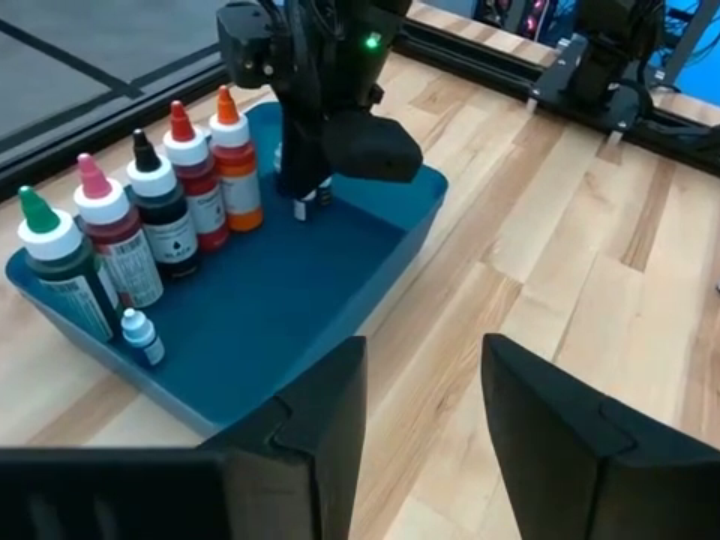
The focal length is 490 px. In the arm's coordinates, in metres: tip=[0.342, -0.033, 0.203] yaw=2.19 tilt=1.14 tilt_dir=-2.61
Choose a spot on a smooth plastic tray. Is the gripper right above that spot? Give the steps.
Smooth plastic tray: at (263, 302)
Going straight down, the gripper lands: below the picture
Offset right in the picture ≈ -0.068 m
Offset up in the picture ≈ 0.181 m
Picture right, in the arm's axes = (cos(yaw), sin(yaw)) = (cos(2.19), sin(2.19)) = (-0.580, 0.814)
Picture up, in the arm's axes = (-sin(yaw), cos(yaw)) = (-0.814, -0.580)
Move = offset right × picture right + offset up × picture up = -0.068 × (-0.580, 0.814) + 0.181 × (-0.814, -0.580) = (-0.108, -0.160) m
New position = tip + move = (0.342, -0.033) + (-0.108, -0.160) = (0.234, -0.193) m
Length of the move = √((-0.108)² + (-0.160)²) = 0.193 m
Lined up (within 0.02 m)? 0.193 ≥ 0.02, so no
